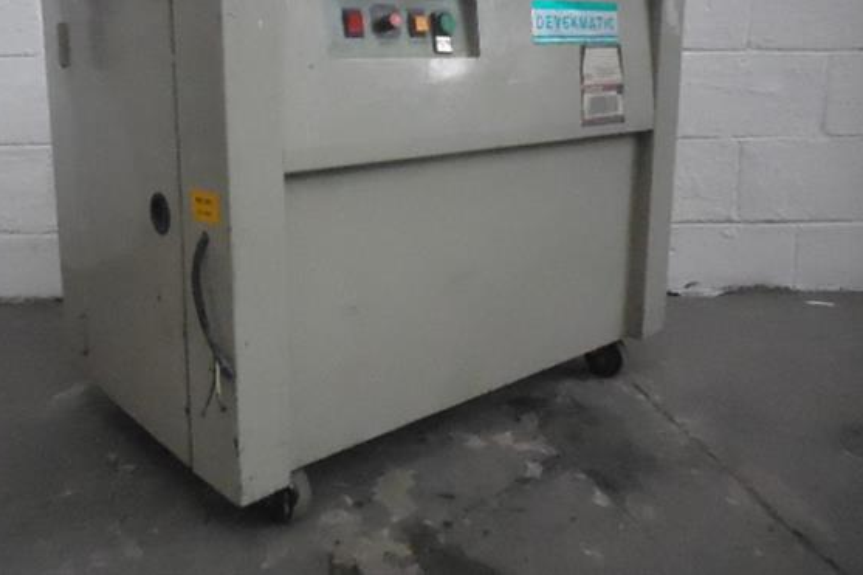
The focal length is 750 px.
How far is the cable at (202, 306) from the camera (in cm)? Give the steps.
Endpoints: (201, 233), (228, 380)
True span ~ 16.8 cm
Span in pixels = sqrt((228 - 201)**2 + (380 - 233)**2) = 149 px
Depth = focal length * true span / span in pixels = 750 * 16.8 / 149 = 84.6 cm
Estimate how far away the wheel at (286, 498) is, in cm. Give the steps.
Endpoints: (267, 516), (308, 476)
True span ~ 7.5 cm
Span in pixels = sqrt((308 - 267)**2 + (516 - 476)**2) = 57 px
Depth = focal length * true span / span in pixels = 750 * 7.5 / 57 = 98.7 cm
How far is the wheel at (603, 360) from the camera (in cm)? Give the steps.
Endpoints: (583, 360), (624, 360)
True span ~ 7.6 cm
Span in pixels = 624 - 583 = 41 px
Depth = focal length * true span / span in pixels = 750 * 7.6 / 41 = 139.0 cm
